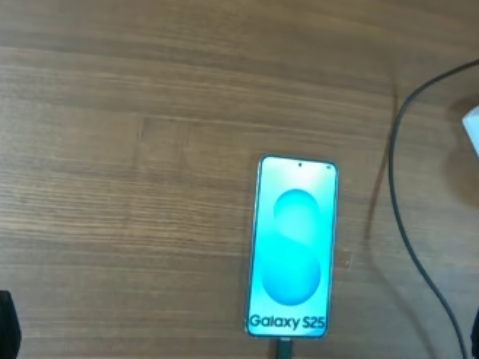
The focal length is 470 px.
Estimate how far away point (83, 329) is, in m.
0.350
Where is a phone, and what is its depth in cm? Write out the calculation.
Location: (297, 182)
Endpoints: (286, 335), (299, 159)
Size in pixels = √((299 − 286)² + (335 − 159)²) = 176 px
Real size ≈ 14.5 cm
Depth = focal length × real size ÷ size in pixels = 470 × 14.5 ÷ 176 = 38.7 cm
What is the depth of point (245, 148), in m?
0.399
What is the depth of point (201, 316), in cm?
37.3
